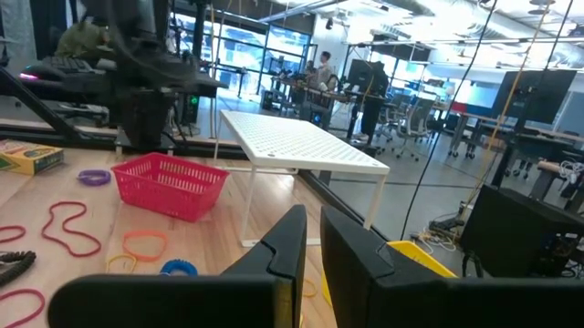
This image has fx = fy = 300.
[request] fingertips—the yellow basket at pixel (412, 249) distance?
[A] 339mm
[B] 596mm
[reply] [A] 339mm
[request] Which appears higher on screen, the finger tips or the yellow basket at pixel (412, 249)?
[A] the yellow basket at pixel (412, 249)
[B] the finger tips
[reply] [B] the finger tips
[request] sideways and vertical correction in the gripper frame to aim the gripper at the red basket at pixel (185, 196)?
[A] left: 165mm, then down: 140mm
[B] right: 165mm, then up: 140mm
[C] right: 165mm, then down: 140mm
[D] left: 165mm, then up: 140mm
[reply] [A] left: 165mm, then down: 140mm
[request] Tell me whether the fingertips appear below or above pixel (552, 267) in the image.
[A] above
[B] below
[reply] [A] above
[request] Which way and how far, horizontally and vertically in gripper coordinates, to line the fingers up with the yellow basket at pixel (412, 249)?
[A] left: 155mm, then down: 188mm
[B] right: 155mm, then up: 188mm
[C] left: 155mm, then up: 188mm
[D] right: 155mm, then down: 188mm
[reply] [D] right: 155mm, then down: 188mm
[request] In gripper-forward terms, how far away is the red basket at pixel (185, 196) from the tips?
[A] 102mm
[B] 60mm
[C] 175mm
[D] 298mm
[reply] [D] 298mm
